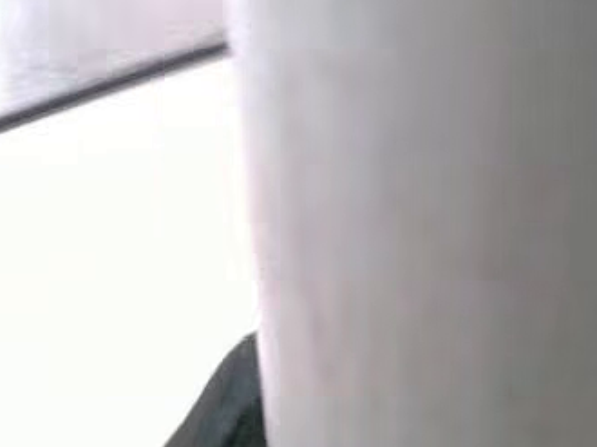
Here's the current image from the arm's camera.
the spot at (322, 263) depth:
0.056 m
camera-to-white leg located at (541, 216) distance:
0.047 m
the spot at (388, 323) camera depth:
0.054 m
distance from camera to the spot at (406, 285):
0.052 m
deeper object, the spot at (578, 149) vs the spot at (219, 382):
The spot at (219, 382)
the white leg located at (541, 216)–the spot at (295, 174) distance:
0.019 m
